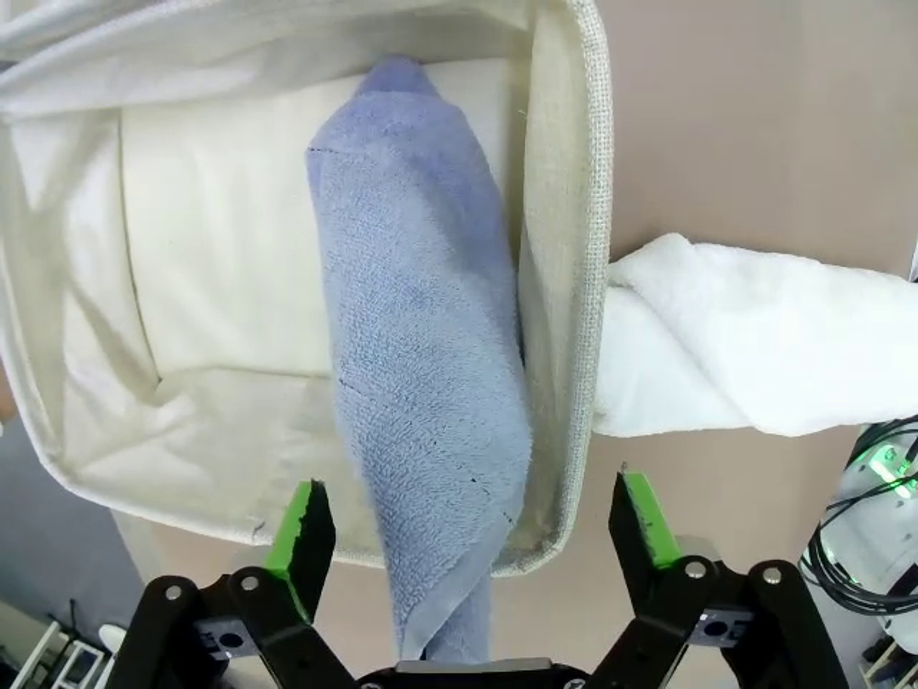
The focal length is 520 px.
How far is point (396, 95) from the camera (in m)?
0.215
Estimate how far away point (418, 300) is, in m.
0.177
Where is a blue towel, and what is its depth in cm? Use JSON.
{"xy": [423, 361], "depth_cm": 16.4}
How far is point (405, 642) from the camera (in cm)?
12.6
